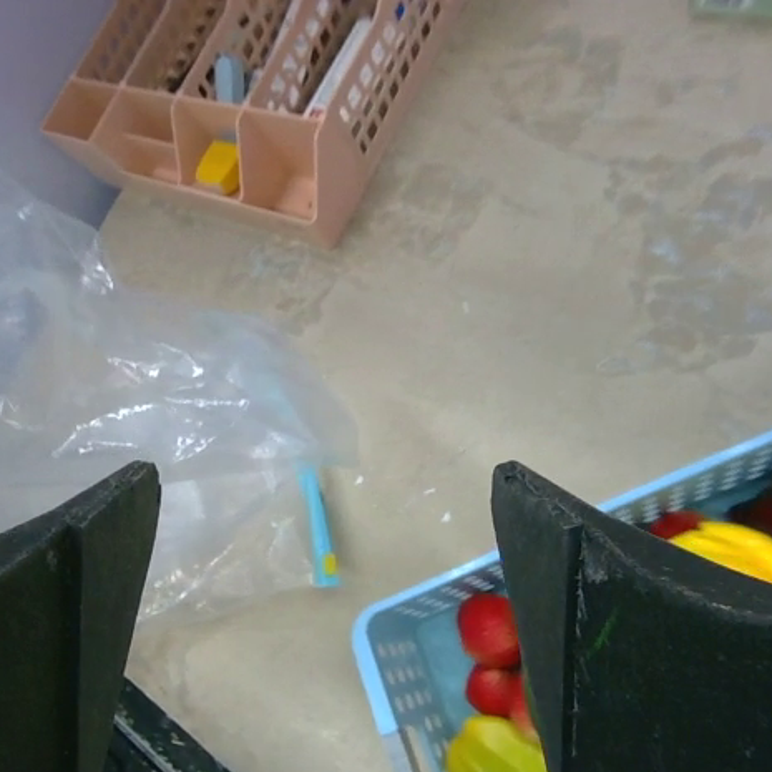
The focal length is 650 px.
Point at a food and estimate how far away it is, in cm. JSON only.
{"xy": [487, 626], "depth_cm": 34.7}
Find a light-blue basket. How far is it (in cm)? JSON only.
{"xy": [412, 663], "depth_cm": 39.9}
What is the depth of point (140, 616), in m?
0.528
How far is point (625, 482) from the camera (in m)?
0.408
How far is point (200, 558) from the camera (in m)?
0.520
